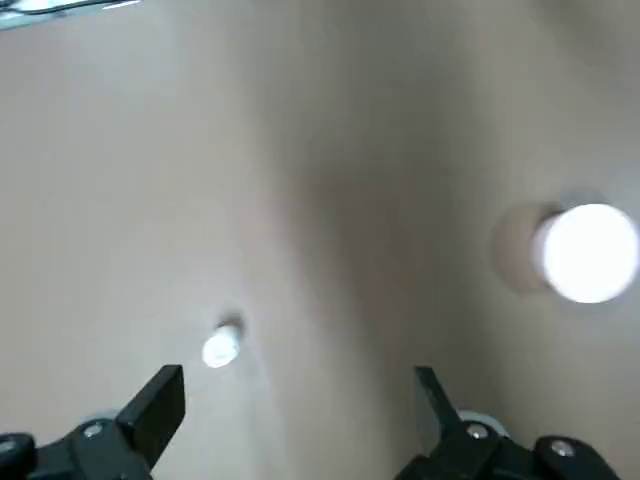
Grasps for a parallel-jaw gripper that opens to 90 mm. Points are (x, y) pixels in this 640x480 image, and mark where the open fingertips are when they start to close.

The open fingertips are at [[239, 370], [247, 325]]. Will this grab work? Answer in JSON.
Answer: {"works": false, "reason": "slips"}

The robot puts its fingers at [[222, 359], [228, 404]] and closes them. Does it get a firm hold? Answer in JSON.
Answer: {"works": false, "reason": "finger_hits_object"}

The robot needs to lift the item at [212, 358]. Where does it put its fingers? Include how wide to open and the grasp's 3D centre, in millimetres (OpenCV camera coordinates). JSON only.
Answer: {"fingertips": [[197, 347], [247, 348]], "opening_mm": 57, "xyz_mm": [-113, 117, 444]}

